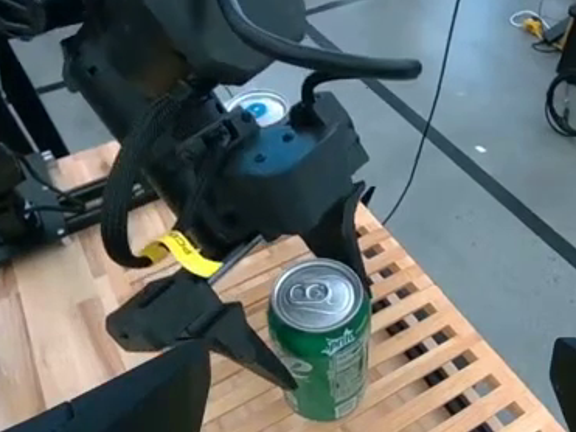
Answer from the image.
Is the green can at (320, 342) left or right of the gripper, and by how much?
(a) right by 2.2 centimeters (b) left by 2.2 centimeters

b

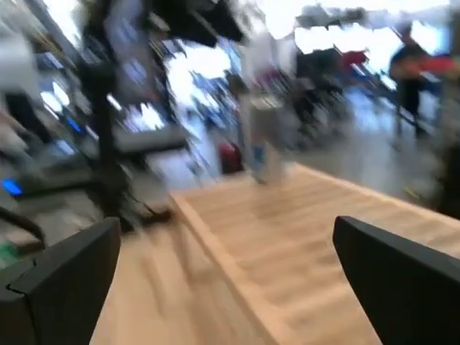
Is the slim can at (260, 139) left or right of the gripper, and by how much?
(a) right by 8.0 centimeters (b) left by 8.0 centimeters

a

